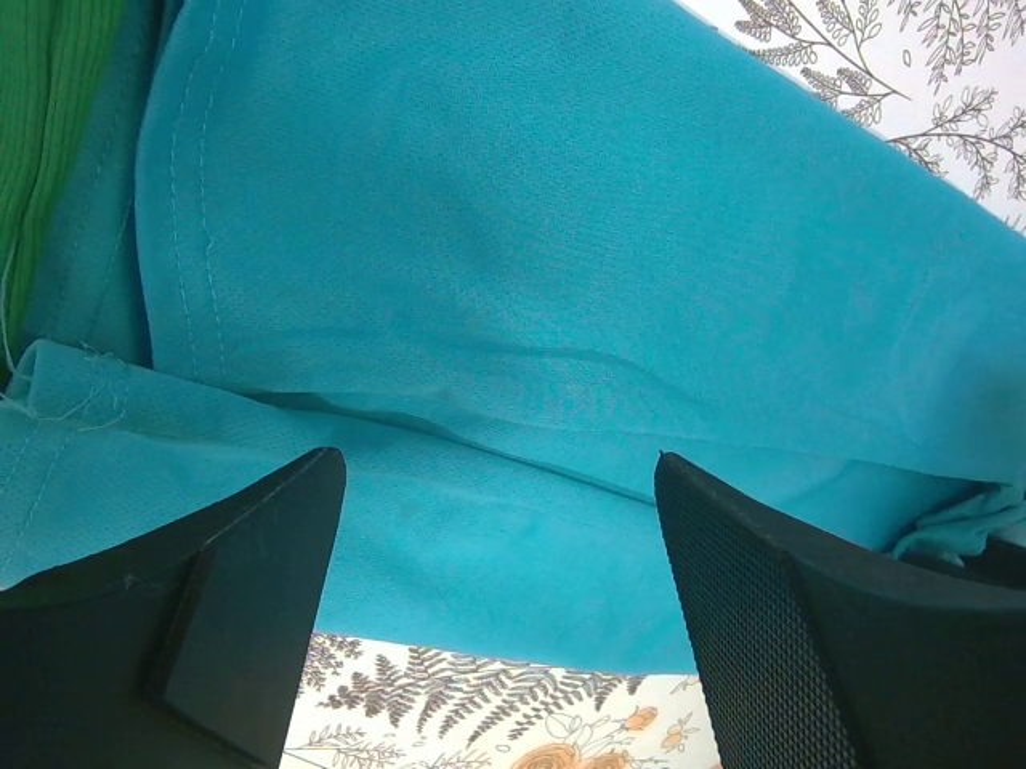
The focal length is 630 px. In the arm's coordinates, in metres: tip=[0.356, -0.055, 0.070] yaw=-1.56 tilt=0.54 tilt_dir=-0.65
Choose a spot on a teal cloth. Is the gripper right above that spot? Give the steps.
Teal cloth: pixel (497, 249)
Where the gripper would land: (444, 387)
Gap right in the image: about 0.018 m
Gap up in the image: about 0.039 m
Image right, in the arm's axes = (cos(yaw), sin(yaw)) = (cos(-1.56), sin(-1.56)) = (0.011, -1.000)
Image up, in the arm's axes = (-sin(yaw), cos(yaw)) = (1.000, 0.011)
Move = gap right * image right + gap up * image up = 0.018 * (0.011, -1.000) + 0.039 * (1.000, 0.011) = (0.039, -0.018) m
Goal = tip + move = (0.356, -0.055) + (0.039, -0.018) = (0.395, -0.073) m
Distance to move = sqrt(0.039^2 + (-0.018)^2) = 0.043 m
Lined up (within 0.02 m)? 0.043 >= 0.02, so no
